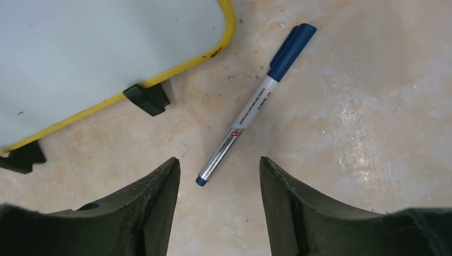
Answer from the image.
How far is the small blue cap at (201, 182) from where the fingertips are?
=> roughly 4.9 centimeters
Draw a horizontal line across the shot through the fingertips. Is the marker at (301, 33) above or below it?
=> In the shot, the marker at (301, 33) is above the fingertips.
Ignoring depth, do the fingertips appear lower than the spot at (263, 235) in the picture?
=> No.
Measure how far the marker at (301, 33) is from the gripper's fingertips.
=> 10.0 centimeters, roughly.
